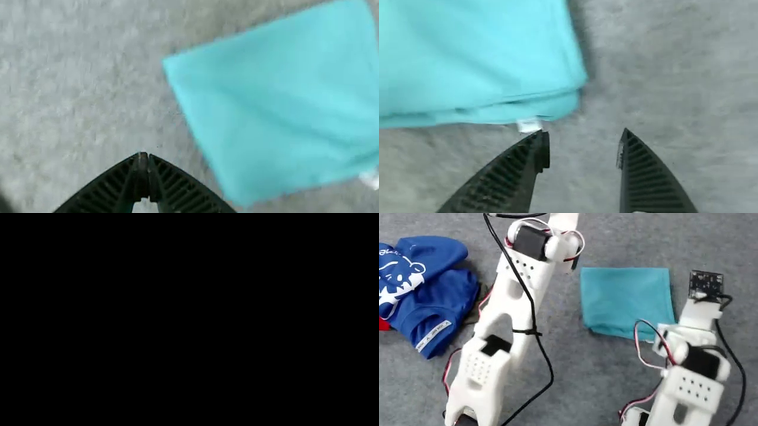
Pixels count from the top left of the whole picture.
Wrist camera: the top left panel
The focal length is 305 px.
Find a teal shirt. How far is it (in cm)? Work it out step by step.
Position in the image: (287, 95)
Opposite edges: (262, 25), (317, 186)
Apparent size = √((317 - 262)² + (186 - 25)²) = 170 px
Actual size ≈ 13.9 cm
Distance from the camera = focal length · actual size / apparent size = 305 · 13.9 / 170 = 24.9 cm
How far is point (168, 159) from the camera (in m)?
0.264
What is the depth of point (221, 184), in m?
0.246
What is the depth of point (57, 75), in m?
0.273
